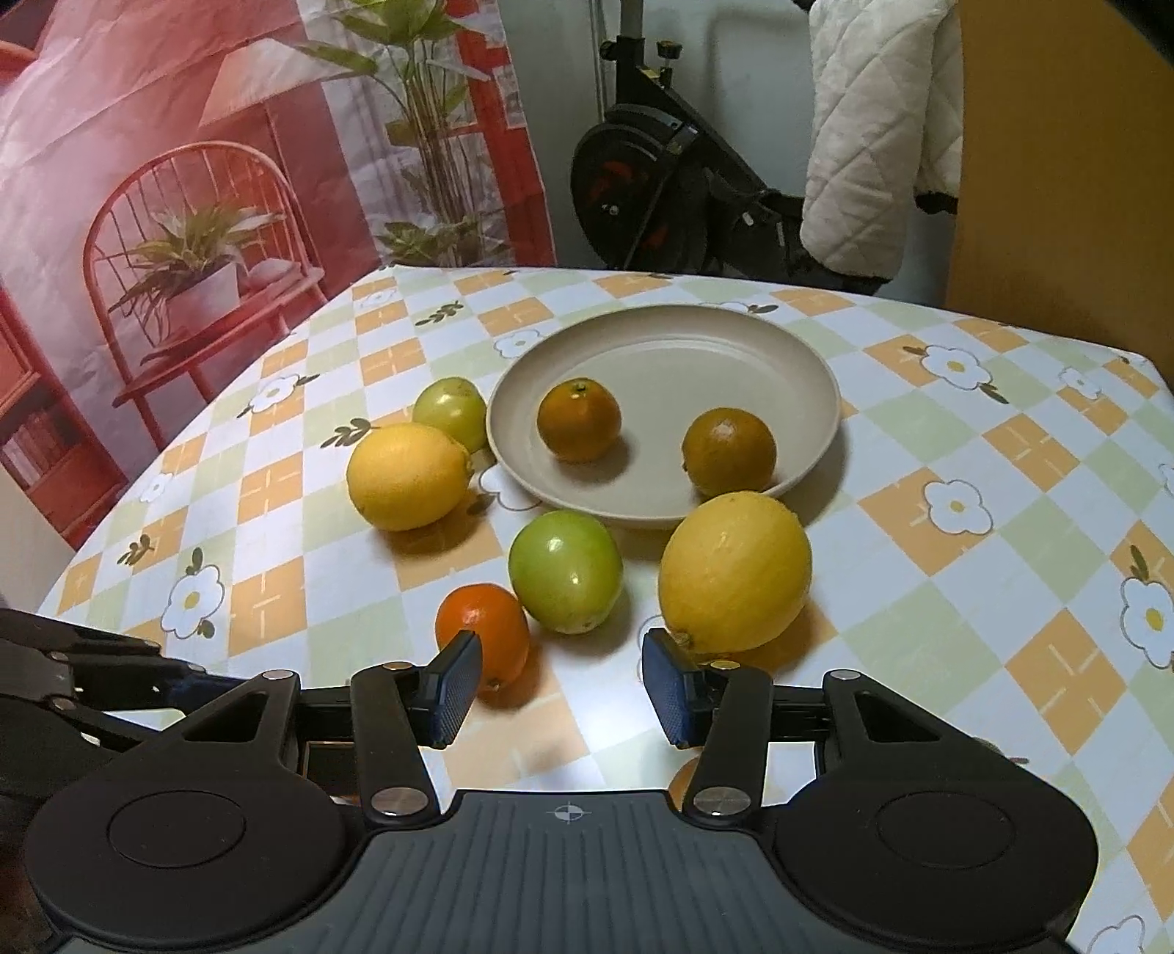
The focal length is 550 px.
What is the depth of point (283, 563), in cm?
29.8
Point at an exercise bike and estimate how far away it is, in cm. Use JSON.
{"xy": [666, 197], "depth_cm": 109.0}
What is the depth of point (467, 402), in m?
0.30
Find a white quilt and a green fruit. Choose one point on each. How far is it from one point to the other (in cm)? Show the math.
White quilt: at (878, 170), depth: about 52.7 cm
Green fruit: at (564, 558), depth: about 21.3 cm
Offset in the image plane: about 62.5 cm
Depth offset = 52.7 - 21.3 = 31.4 cm
Total distance = sqrt(offset in the image plane^2 + depth offset^2) = sqrt(62.5^2 + 31.4^2) = 69.9 cm
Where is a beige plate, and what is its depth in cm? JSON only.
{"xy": [670, 362], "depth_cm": 34.3}
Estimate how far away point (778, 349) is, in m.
0.32
